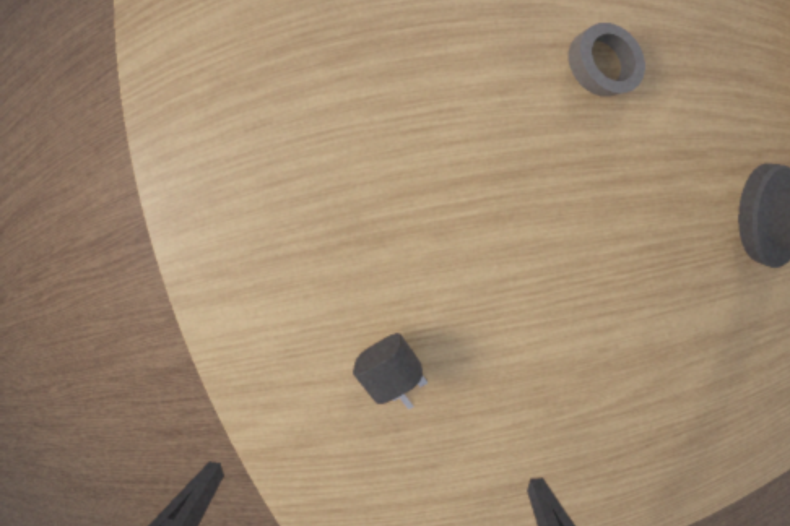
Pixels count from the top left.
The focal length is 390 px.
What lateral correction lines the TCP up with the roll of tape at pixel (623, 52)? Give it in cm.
14.7 cm right.
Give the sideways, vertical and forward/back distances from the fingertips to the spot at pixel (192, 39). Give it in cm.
13.3 cm left / 18.7 cm up / 15.1 cm forward.
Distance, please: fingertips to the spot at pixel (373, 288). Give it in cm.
Roughly 16.2 cm.
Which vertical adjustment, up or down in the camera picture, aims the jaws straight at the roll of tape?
Up.
